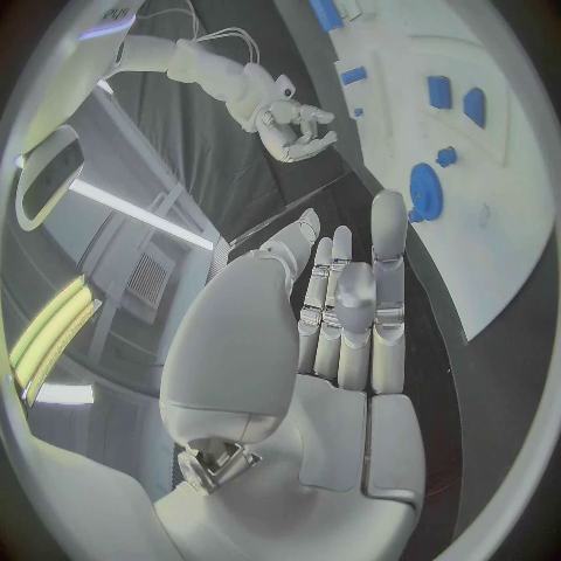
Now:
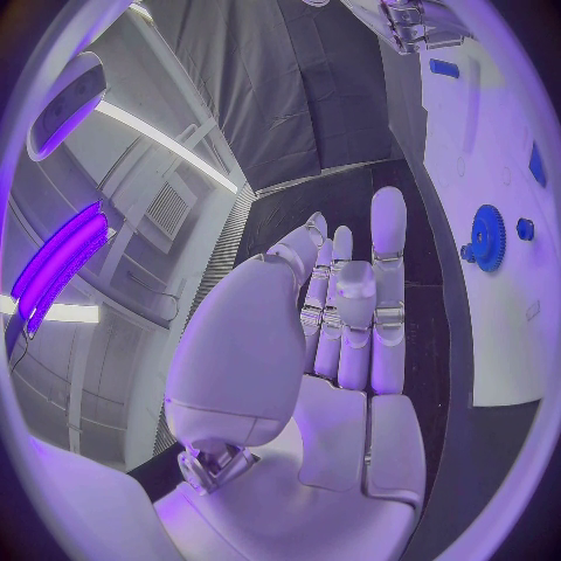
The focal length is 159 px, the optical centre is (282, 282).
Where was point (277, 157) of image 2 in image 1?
[244, 206]
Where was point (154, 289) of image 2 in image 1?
[145, 362]
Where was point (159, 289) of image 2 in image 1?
[149, 361]
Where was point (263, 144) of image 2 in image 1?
[229, 197]
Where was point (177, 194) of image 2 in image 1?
[155, 263]
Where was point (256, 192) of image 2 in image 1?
[231, 243]
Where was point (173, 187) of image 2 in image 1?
[150, 257]
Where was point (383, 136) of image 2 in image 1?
[334, 156]
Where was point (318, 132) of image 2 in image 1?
[276, 173]
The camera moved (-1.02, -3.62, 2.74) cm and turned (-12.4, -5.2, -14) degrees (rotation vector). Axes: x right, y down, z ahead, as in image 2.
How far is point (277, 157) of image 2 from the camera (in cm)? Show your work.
In image 1: (244, 206)
Lens distortion: too large to triangulate
Depth ≈ 111.7 cm
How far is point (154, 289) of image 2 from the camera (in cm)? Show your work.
In image 1: (145, 362)
Lens distortion: too large to triangulate
Depth ≈ 170.1 cm
